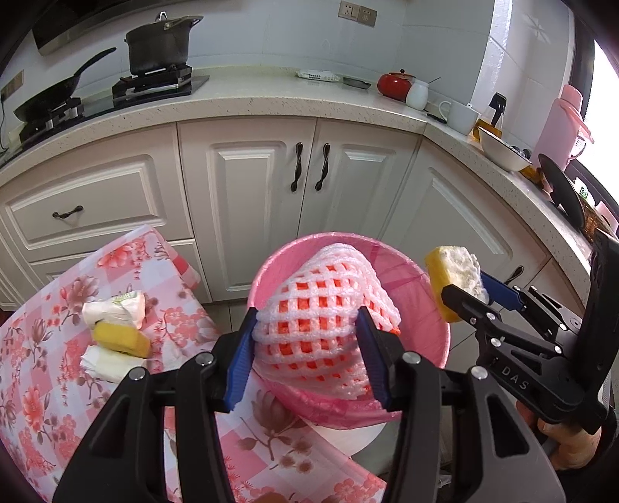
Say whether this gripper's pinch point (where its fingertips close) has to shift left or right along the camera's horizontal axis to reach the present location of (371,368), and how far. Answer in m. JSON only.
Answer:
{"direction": "right", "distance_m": 0.025}

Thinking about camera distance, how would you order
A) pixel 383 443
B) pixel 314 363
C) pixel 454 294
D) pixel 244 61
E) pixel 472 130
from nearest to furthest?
pixel 314 363
pixel 454 294
pixel 472 130
pixel 383 443
pixel 244 61

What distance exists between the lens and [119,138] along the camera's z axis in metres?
0.33

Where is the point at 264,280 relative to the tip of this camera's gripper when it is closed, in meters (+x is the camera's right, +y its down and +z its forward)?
(-0.049, -0.006, 0.134)

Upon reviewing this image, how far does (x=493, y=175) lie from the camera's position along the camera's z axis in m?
0.34

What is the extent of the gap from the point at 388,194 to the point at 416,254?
197 mm

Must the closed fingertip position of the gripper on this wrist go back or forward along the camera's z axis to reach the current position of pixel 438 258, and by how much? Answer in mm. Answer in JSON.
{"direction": "forward", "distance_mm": 47}

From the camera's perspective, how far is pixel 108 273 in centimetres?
28.8

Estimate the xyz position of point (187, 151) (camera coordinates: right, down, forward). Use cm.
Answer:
(-25.2, -21.6, 42.0)

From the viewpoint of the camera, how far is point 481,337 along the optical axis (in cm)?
11.8

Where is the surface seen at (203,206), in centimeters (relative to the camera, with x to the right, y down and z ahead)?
(-25.5, -11.8, 53.6)

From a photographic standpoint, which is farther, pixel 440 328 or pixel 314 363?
pixel 440 328

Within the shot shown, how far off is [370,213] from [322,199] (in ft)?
0.59

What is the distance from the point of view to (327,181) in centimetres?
58.7

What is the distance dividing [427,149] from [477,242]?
275mm

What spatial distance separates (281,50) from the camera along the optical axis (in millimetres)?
692

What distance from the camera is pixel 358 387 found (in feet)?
0.38

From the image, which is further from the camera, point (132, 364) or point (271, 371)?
point (132, 364)

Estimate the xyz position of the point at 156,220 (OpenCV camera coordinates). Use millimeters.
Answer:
(-386, -88, 516)

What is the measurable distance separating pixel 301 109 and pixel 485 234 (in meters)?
0.46

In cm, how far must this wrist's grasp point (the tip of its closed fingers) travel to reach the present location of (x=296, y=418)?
16.7

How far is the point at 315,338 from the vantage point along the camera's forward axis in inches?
4.00

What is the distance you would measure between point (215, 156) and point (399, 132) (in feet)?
1.45

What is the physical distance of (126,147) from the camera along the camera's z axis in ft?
1.15

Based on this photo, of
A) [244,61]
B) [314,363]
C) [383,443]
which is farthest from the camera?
[244,61]

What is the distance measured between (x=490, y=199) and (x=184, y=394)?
0.55 m

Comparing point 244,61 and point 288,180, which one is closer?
point 288,180
